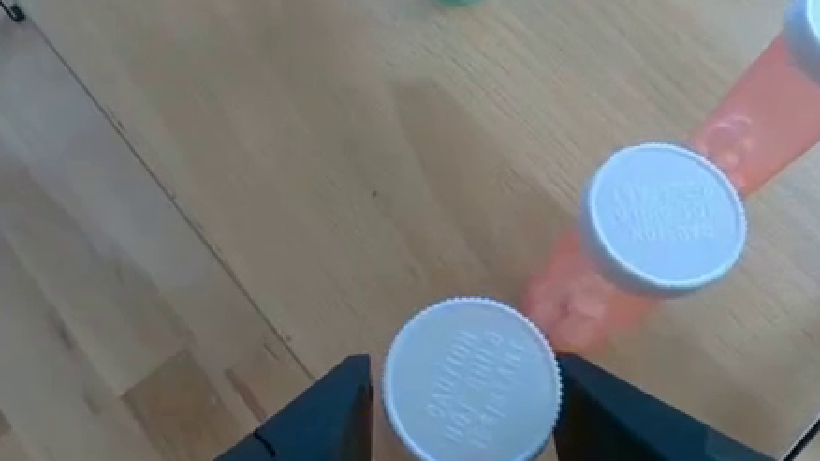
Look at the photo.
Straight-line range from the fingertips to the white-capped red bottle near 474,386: 2.2 cm.
